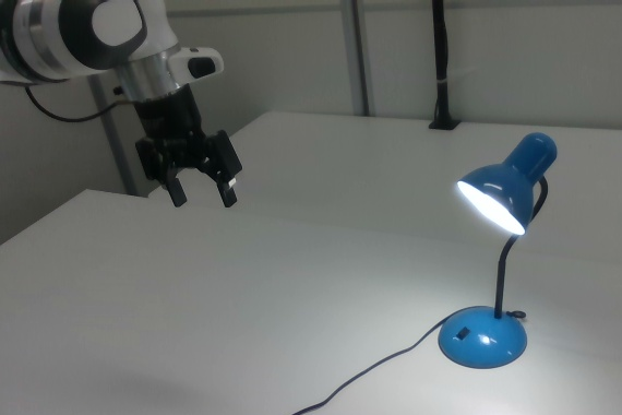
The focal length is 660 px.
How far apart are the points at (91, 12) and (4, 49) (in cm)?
11.7
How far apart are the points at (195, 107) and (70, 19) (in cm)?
20.6
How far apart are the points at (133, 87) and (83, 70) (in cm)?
9.2
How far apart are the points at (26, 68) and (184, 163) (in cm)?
22.3
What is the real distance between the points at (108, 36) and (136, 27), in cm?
4.3
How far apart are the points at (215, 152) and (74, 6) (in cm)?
23.7
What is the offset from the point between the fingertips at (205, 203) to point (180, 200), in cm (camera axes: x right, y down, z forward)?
-4.0, -0.6, 1.6
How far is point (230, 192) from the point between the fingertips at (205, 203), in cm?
5.9
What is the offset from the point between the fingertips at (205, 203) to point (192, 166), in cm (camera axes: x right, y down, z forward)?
-0.7, -4.6, -4.7
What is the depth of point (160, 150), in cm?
89.6
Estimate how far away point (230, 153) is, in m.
0.868
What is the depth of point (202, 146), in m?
0.864
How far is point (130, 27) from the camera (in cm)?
73.0
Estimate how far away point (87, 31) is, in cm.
69.0
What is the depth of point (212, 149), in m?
0.853
